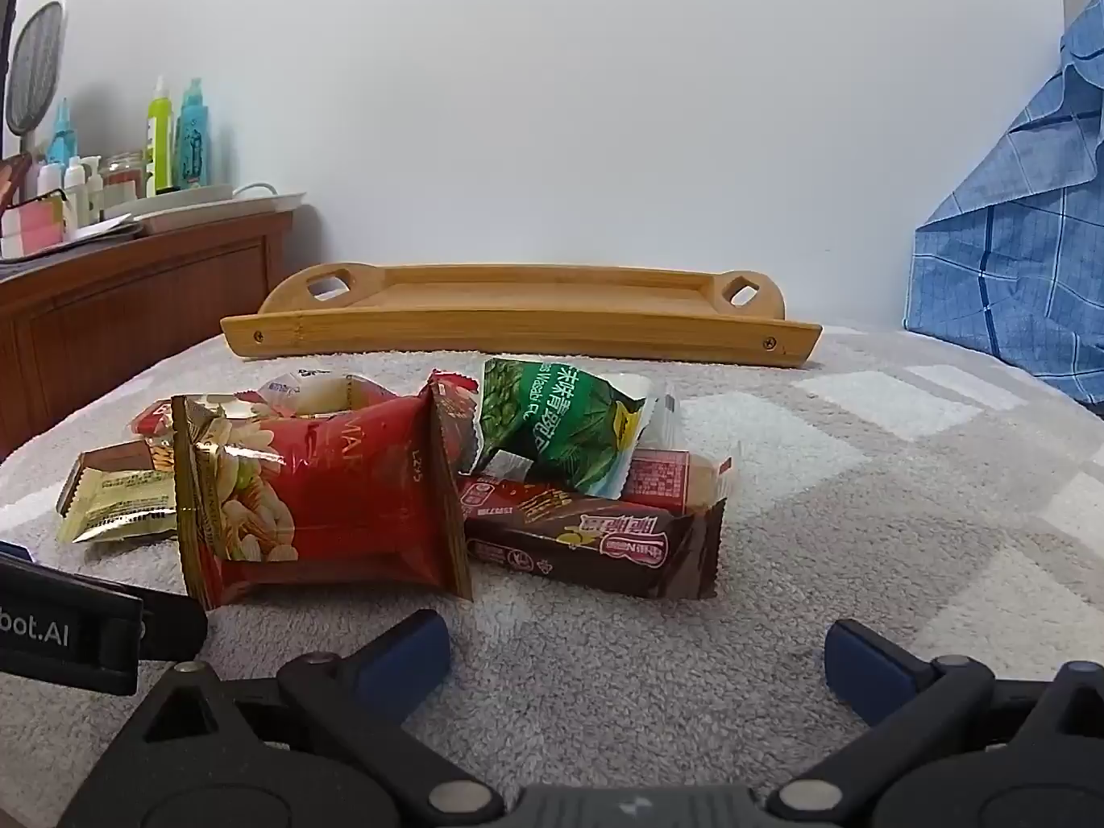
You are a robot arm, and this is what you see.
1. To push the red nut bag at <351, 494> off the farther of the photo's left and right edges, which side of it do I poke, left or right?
left
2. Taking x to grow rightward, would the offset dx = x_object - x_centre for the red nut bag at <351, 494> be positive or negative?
negative
